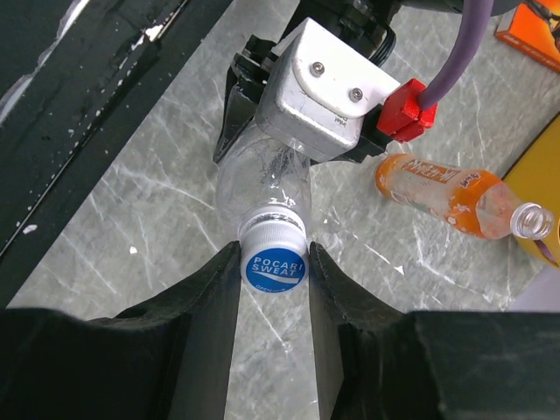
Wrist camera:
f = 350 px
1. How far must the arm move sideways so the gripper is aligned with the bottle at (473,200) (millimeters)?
right by 176
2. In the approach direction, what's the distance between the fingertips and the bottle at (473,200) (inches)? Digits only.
4.9
